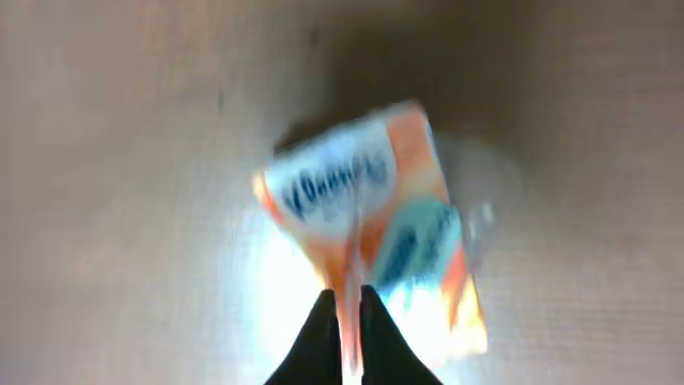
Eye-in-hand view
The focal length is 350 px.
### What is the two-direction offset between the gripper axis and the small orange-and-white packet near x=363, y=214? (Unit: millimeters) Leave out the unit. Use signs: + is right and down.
7, -24

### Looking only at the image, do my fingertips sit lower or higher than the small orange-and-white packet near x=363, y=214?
lower

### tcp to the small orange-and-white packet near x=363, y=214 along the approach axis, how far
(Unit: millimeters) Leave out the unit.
16

